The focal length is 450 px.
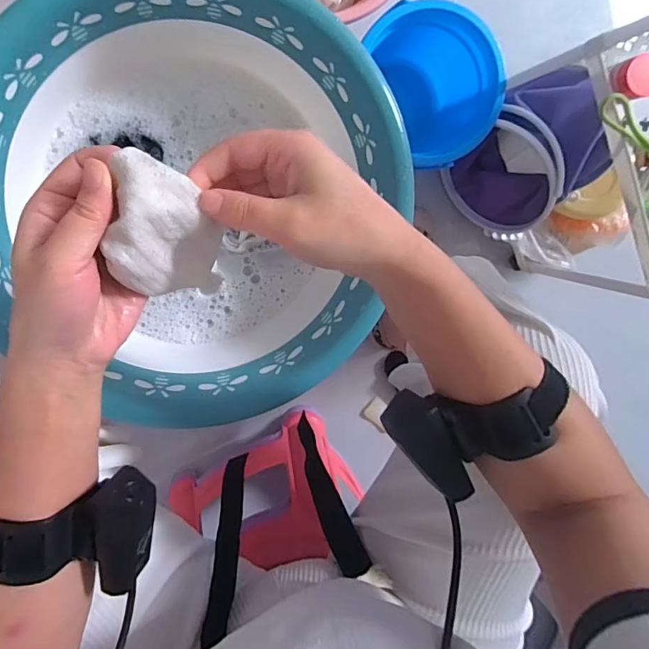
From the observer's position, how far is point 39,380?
0.742ft

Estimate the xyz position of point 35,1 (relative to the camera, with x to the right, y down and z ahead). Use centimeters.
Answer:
(-21.1, -23.7, 28.0)

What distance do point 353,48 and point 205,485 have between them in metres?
0.682

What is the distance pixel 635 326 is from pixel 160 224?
1222 mm

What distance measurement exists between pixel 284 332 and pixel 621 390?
1.122 meters

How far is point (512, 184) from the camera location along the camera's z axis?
72.3cm

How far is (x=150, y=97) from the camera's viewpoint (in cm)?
39.2

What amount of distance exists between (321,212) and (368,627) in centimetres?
23.9

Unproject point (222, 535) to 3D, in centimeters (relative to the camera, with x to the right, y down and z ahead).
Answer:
(-11.5, 22.8, 51.7)

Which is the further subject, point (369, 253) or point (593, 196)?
point (593, 196)

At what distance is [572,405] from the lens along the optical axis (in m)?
0.291

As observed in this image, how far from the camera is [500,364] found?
272 mm

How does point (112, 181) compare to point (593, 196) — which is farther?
point (593, 196)

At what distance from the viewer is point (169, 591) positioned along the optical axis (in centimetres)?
40.8

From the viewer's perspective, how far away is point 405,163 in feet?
1.201

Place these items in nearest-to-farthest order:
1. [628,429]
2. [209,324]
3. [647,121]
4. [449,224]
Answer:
[209,324] < [647,121] < [449,224] < [628,429]

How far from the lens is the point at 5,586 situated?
0.824 ft

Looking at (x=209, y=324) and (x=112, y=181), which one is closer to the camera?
(x=112, y=181)

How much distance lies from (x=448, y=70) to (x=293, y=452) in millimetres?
627

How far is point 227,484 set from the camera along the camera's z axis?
1.955ft

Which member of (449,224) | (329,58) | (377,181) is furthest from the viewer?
(449,224)

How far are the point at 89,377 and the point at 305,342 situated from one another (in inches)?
8.26

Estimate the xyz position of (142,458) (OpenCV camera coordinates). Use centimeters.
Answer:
(-33.4, 23.9, 82.0)
